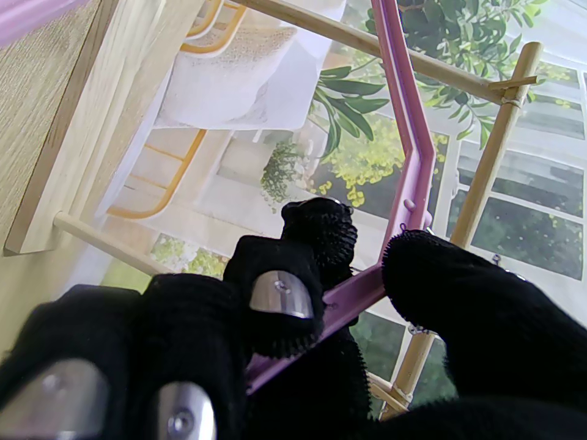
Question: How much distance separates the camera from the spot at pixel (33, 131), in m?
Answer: 0.240

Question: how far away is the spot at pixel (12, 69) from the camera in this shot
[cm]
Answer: 20.2

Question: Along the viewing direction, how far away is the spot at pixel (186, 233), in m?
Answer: 0.457

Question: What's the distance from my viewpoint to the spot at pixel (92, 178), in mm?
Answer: 327

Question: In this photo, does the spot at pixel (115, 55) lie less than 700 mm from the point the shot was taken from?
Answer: Yes

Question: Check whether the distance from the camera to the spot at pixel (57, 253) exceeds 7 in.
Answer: Yes

